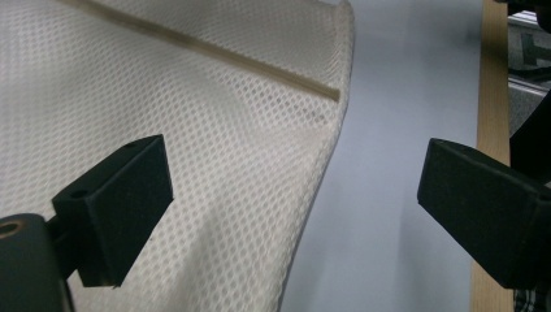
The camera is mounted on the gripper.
The distance separating the spot at pixel (144,94) and the zipper at (215,55) is roughly 4.8 centimetres.
The camera is separated from the zipper at (215,55) by 17.4 centimetres.
Of the spot at pixel (467,47) and the spot at pixel (454,225), nearest the camera position is the spot at pixel (454,225).
